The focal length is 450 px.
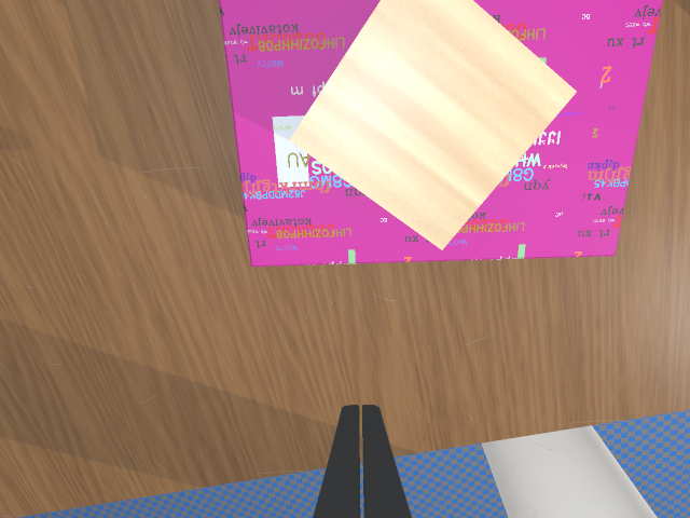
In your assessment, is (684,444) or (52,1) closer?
(52,1)

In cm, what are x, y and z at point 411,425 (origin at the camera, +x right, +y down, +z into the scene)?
(3.9, 9.8, 26.2)

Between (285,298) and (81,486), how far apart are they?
0.623 ft

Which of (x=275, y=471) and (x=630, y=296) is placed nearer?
(x=630, y=296)

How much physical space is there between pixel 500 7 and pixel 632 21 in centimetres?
4.3

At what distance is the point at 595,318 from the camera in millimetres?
235

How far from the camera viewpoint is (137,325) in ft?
0.79

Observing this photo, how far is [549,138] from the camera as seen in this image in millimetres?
156

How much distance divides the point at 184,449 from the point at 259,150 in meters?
0.20

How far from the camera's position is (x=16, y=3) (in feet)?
0.61

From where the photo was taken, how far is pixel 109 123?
20.4 cm

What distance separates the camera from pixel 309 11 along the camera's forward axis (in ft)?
0.47

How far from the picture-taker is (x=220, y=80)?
19.7 centimetres

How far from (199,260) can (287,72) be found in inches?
4.48

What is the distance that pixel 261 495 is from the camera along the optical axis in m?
1.24

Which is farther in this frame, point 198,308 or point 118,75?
point 198,308

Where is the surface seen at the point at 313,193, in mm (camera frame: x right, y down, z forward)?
(-12, -24, 164)
